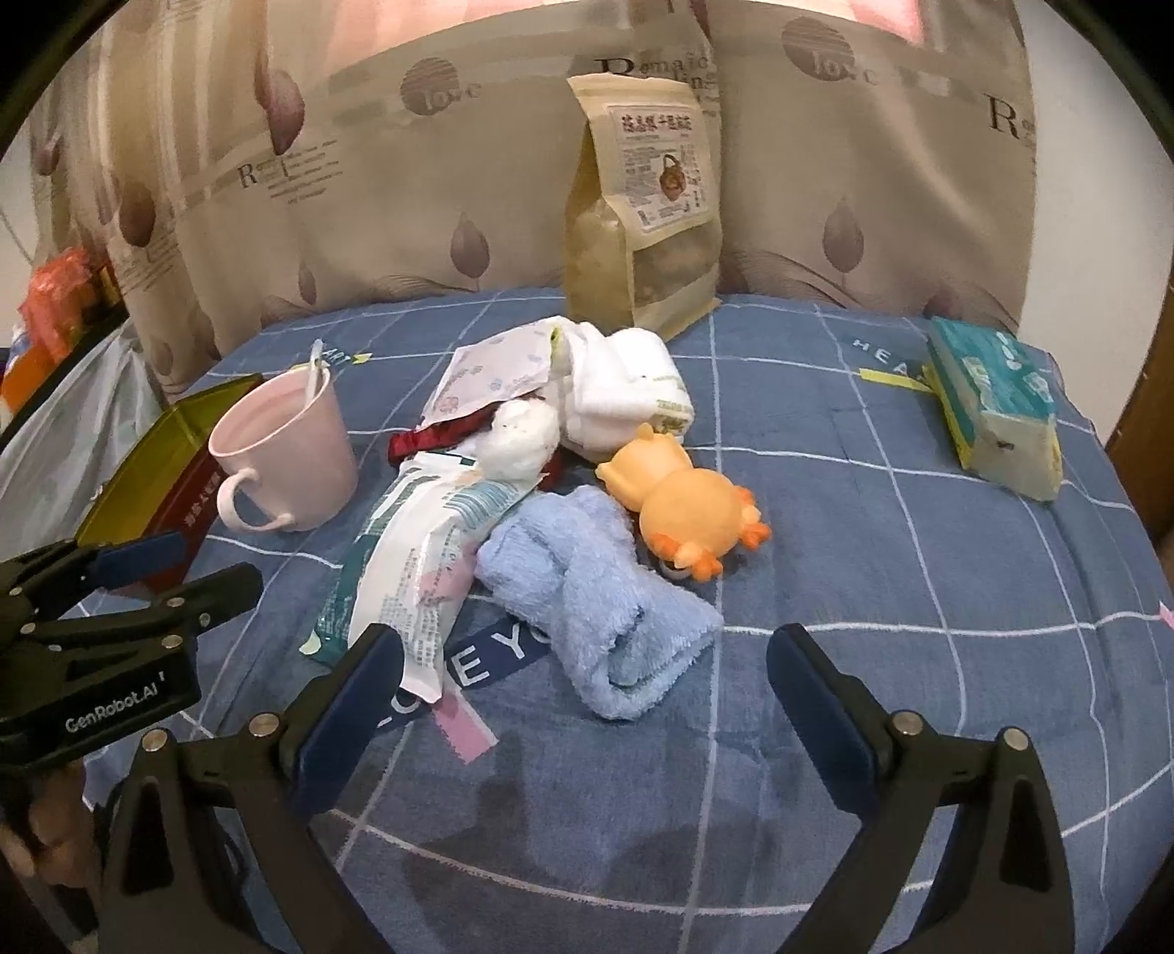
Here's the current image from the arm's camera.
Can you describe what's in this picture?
Black gripper jaws reach over a blue checked bedcover holding a pile of small items, including a blue cloth, an orange toy and a white-and-green packet, with a pink mug to the left and a tall paper bag at the back.

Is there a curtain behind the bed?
Yes, a patterned one.

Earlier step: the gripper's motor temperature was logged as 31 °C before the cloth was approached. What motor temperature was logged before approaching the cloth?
The logged motor temperature was 31 °C.

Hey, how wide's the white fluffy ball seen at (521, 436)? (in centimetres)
My estimate is 4.1 centimeters.

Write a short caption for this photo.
Gripper facing household items on a bed

